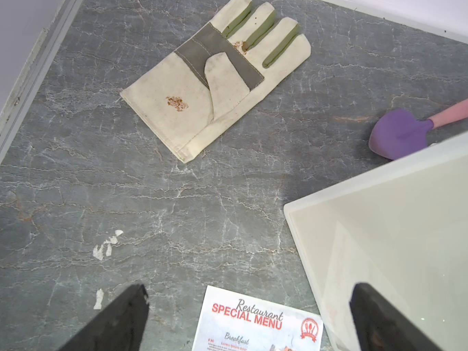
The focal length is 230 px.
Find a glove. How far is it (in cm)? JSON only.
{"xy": [221, 72], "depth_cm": 32.7}
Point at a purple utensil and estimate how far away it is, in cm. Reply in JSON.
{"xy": [397, 138], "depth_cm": 32.5}
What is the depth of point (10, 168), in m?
0.28
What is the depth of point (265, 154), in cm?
31.3
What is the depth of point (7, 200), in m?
0.27
